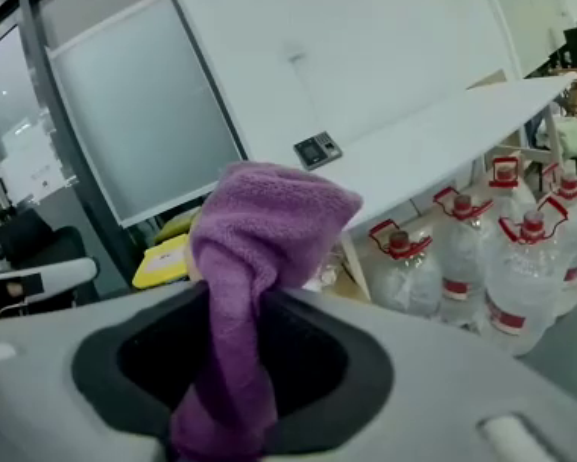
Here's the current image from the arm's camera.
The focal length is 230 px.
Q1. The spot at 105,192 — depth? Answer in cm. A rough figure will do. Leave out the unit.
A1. 112

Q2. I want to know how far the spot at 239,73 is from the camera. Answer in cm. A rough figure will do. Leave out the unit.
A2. 82

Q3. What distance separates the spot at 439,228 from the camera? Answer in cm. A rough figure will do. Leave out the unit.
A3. 81

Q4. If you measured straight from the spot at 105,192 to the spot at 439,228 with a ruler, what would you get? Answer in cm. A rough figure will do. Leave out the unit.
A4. 170

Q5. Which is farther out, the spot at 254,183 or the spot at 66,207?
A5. spot at 66,207

